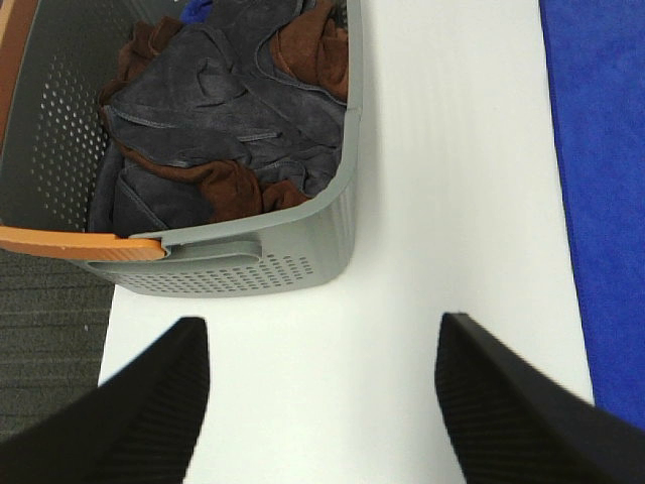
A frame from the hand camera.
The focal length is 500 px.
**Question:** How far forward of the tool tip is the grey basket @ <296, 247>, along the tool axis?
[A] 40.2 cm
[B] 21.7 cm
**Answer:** B

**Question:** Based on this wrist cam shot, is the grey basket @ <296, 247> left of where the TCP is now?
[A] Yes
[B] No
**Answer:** A

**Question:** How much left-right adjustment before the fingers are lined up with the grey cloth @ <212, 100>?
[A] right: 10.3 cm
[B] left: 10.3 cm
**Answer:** B

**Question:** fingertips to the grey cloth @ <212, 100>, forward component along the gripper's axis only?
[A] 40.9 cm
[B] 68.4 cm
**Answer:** A

